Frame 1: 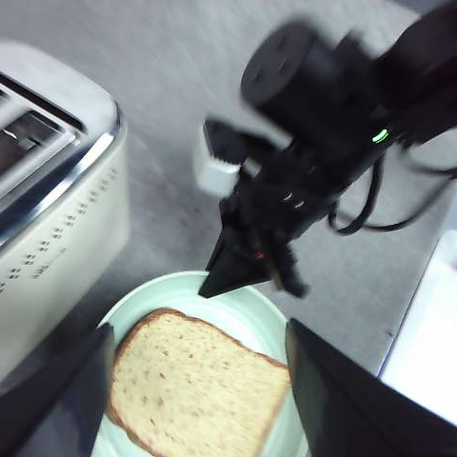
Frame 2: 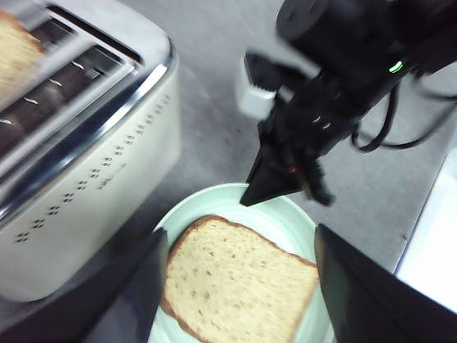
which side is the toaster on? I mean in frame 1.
left
